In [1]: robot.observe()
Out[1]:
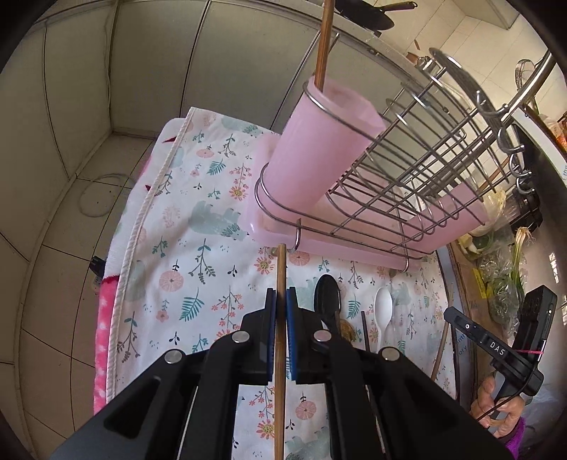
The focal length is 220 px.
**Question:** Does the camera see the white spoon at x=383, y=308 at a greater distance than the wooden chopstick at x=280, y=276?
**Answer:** yep

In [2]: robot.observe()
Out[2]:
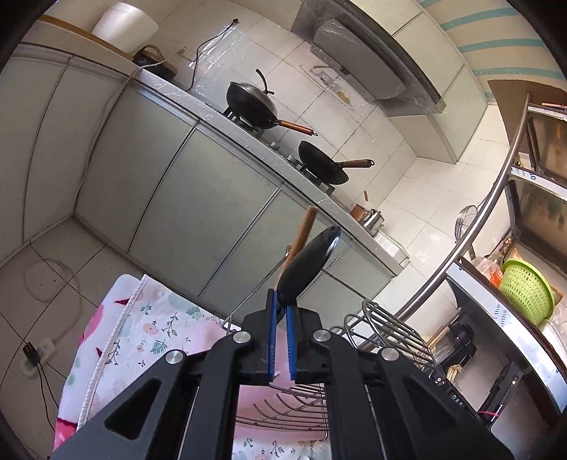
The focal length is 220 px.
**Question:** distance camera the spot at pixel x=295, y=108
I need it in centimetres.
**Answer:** 118.4

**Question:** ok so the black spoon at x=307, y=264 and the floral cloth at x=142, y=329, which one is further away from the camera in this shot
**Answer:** floral cloth

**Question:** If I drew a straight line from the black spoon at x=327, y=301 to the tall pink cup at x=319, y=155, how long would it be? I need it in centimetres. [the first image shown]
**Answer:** 15.0

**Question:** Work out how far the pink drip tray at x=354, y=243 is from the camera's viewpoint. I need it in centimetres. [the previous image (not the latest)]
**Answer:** 24.8

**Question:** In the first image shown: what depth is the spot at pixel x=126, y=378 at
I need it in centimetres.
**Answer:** 12.0

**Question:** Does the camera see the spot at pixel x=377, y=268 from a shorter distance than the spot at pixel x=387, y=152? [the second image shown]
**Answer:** yep

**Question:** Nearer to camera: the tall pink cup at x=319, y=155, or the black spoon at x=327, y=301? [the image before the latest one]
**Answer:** tall pink cup

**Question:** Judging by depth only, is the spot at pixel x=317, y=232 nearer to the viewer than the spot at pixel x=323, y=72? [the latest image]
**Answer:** yep

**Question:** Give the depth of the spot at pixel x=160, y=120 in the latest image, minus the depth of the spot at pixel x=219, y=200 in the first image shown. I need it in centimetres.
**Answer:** 39.4

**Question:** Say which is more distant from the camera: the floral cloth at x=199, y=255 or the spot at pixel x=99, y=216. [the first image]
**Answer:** spot at pixel x=99, y=216

